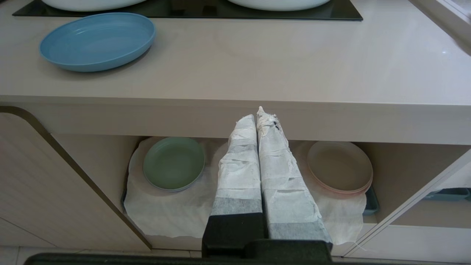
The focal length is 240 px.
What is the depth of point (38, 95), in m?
0.34
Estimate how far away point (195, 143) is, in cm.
78.0
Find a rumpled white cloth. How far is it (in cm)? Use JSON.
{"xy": [173, 213], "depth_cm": 70.2}
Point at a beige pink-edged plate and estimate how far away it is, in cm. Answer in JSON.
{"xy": [340, 166], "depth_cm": 72.2}
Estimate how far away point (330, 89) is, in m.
0.34
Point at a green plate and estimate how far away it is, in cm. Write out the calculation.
Location: (173, 162)
Endpoints: (142, 164), (204, 164)
Apparent size = 204 - 142 = 62 px
Real size ≈ 19.5 cm
Distance = focal length · real size / apparent size = 240 · 19.5 / 62 = 75.5 cm
